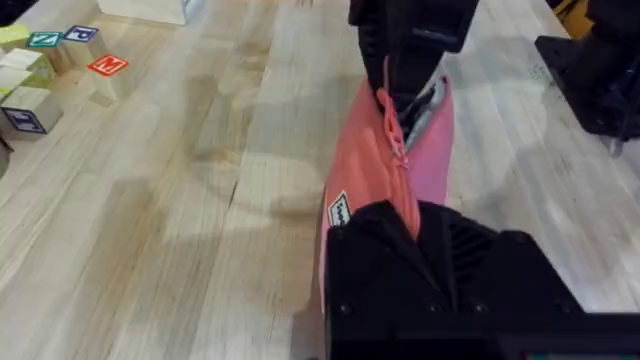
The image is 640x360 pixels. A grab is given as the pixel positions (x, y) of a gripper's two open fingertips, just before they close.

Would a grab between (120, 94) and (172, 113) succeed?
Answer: No

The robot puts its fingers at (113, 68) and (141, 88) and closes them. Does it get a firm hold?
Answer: Yes

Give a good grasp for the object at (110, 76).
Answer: [[96, 105], [143, 69]]

